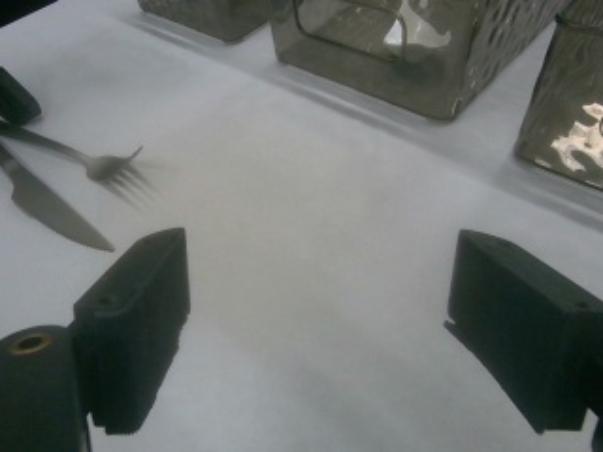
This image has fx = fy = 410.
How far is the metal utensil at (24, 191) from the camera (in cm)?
27.8
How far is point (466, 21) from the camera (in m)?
0.199
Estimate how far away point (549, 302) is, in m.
0.069
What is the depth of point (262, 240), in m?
0.218
